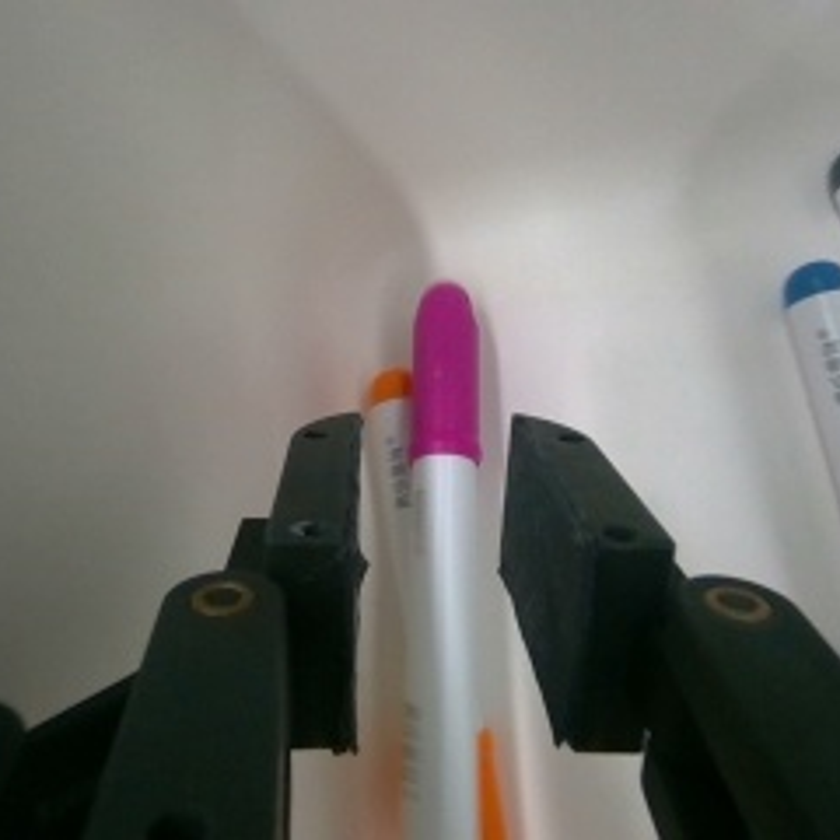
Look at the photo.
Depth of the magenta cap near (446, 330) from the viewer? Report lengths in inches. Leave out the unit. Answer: 7.3
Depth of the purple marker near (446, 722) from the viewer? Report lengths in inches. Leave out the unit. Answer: 6.1
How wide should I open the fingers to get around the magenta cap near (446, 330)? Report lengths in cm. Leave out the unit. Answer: 1.5
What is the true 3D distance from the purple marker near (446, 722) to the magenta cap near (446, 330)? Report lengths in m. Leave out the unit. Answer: 0.090
